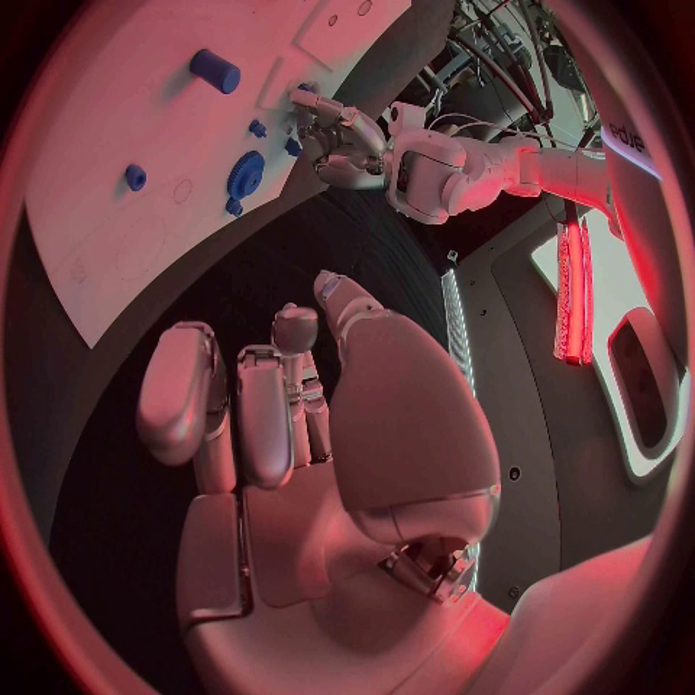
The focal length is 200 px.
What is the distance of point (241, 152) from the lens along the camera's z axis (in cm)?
17.5

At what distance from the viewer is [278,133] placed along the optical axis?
0.205 metres

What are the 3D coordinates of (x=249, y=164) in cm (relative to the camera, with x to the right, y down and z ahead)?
(-11.9, -18.8, 19.1)

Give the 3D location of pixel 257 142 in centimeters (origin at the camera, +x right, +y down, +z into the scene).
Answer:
(-11.0, -21.2, 18.4)

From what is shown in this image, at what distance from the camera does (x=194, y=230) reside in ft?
0.644

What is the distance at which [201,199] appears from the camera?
172mm

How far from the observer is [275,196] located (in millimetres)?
332

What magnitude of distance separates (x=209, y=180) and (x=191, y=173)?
0.032 m

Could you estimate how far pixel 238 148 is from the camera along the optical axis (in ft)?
0.543

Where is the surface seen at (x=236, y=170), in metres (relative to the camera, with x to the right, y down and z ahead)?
(-0.133, -0.179, 0.185)

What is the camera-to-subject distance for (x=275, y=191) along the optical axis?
321mm

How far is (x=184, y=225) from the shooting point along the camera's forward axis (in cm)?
17.2

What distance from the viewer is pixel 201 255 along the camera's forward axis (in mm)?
256

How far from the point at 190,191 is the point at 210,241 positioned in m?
0.115
